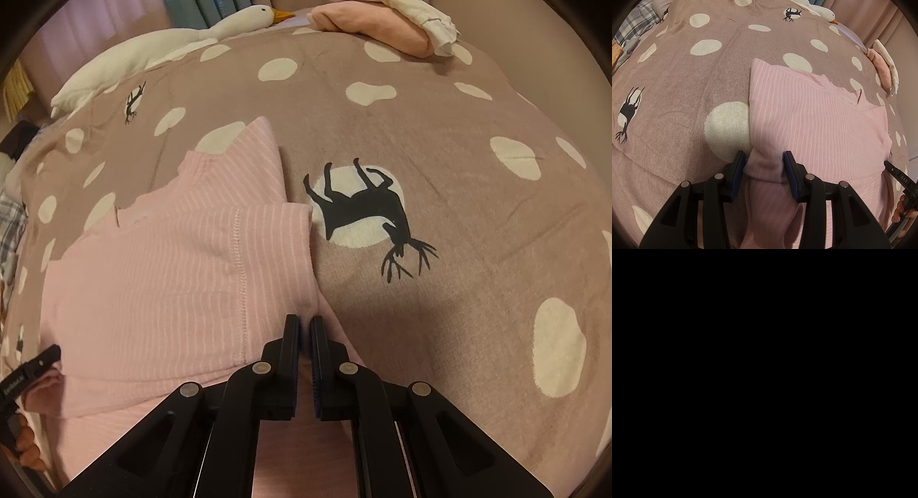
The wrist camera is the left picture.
(1) Is it the surface at (x=205, y=209) or the surface at (x=469, y=256) that's closer to the camera? Format: JSON
Solution: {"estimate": "surface at (x=469, y=256)"}
(2) Is it the surface at (x=300, y=313) or the surface at (x=115, y=179) that's closer to the camera? Format: JSON
Solution: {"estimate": "surface at (x=300, y=313)"}
(3) Is it the surface at (x=394, y=136) or the surface at (x=497, y=227) that's closer to the camera? Format: JSON
Solution: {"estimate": "surface at (x=497, y=227)"}
(4) Tell me how far into the scene the surface at (x=442, y=376) sits, measured from the camera. Measure in inches. Format: JSON
Solution: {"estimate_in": 3.8}
(5) How far off is the surface at (x=497, y=227) from the surface at (x=469, y=256) in inches? Format: JSON
Solution: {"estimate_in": 1.6}
